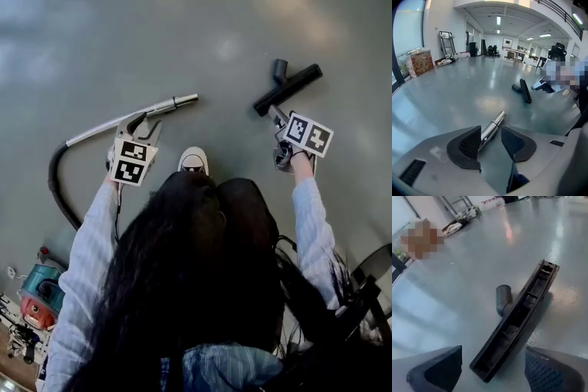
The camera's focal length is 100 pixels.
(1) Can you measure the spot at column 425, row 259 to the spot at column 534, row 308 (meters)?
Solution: 1.386 m.
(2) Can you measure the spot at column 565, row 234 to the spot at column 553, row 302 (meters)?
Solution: 0.363 m.
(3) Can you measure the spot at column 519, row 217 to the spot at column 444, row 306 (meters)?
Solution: 0.848 m.
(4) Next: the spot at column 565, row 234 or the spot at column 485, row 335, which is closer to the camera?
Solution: The spot at column 485, row 335.
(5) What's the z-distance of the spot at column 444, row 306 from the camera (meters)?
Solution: 0.336 m.
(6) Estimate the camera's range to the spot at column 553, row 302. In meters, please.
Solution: 0.196 m.
